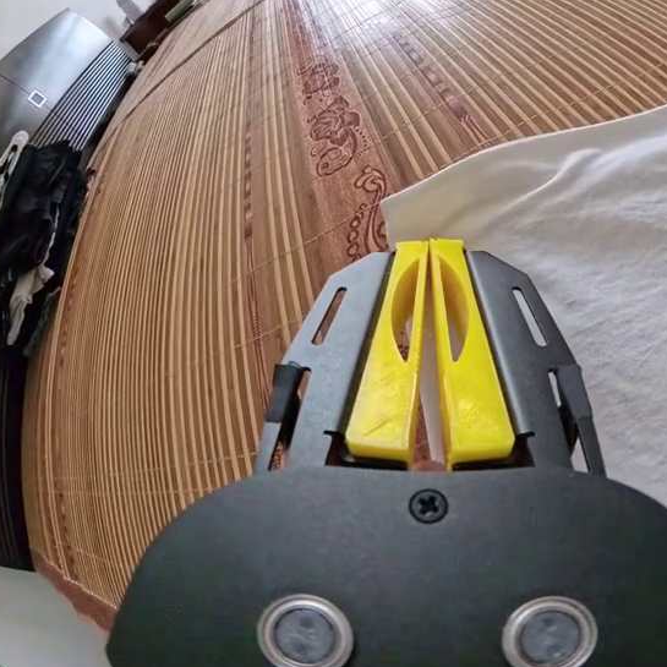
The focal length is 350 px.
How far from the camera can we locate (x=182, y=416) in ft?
1.150

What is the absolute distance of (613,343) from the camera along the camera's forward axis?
0.147m

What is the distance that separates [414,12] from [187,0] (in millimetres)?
2372

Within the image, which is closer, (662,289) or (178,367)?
(662,289)

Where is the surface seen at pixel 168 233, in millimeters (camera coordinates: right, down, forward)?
(-242, -128, 466)

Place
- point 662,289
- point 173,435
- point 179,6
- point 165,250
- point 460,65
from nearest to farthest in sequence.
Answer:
point 662,289, point 460,65, point 173,435, point 165,250, point 179,6

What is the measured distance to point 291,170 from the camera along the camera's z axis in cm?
35.6

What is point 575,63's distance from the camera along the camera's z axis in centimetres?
19.0

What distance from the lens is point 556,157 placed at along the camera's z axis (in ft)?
0.564

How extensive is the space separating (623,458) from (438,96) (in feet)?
1.102

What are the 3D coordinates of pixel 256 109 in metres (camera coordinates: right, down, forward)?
(-0.134, -0.322, 0.450)

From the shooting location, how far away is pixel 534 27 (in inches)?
8.73

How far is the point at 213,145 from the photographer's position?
0.492m

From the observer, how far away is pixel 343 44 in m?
0.387

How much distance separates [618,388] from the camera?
0.473 ft

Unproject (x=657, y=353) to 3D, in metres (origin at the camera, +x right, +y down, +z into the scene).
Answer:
(0.168, 0.022, 0.132)

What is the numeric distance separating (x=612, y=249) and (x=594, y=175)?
0.177ft

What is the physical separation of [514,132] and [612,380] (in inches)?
8.04

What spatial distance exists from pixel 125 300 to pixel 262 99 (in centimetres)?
36.9

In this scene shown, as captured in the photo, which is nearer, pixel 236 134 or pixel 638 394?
pixel 638 394

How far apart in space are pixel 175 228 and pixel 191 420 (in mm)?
267

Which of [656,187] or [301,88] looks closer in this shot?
[656,187]

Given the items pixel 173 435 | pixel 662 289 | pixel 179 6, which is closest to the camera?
pixel 662 289
